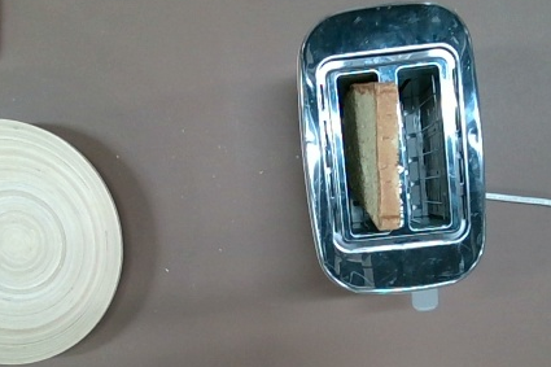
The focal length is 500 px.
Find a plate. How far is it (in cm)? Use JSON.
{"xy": [5, 243], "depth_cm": 62.8}
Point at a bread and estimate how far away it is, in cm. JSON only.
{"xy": [371, 104], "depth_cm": 39.0}
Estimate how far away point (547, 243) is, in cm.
61.4
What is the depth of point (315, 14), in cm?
59.5
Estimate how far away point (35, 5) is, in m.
0.61
